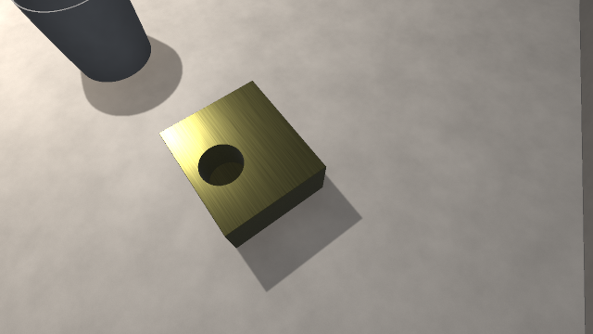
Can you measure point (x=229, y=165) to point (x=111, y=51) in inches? 8.2
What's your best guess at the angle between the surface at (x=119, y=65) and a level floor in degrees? 86
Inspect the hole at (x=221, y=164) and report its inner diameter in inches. 1.8
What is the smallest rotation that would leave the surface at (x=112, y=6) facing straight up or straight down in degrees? 89
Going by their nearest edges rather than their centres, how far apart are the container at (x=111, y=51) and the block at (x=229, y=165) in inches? 5.8
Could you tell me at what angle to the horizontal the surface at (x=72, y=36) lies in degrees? 88
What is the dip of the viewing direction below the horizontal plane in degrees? 65
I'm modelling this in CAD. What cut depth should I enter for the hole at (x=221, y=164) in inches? 1.7
